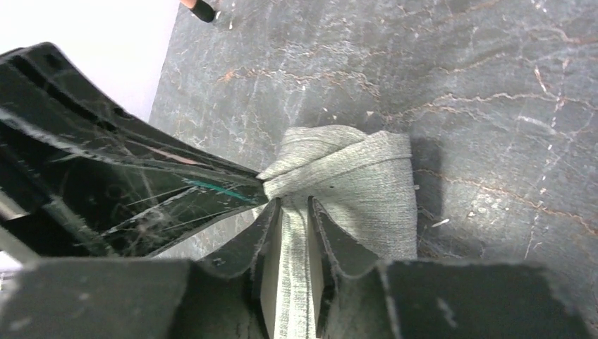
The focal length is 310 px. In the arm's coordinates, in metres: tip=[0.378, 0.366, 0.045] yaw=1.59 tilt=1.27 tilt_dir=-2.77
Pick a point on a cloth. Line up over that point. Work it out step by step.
Cloth: at (345, 166)
Where the gripper would land: (342, 209)
Error right in the picture ≈ 0.024 m
Error up in the picture ≈ 0.017 m
Picture right, in the arm's axes = (cos(yaw), sin(yaw)) = (cos(1.59), sin(1.59)) = (-0.019, 1.000)
Picture up, in the arm's axes = (-sin(yaw), cos(yaw)) = (-1.000, -0.019)
Move = error right × picture right + error up × picture up = 0.024 × (-0.019, 1.000) + 0.017 × (-1.000, -0.019) = (-0.017, 0.024) m
New position = tip + move = (0.378, 0.366) + (-0.017, 0.024) = (0.361, 0.390) m
Length of the move = √((-0.017)² + 0.024²) = 0.029 m
Lined up before moving (within 0.02 m)? 0.029 ≥ 0.02, so no
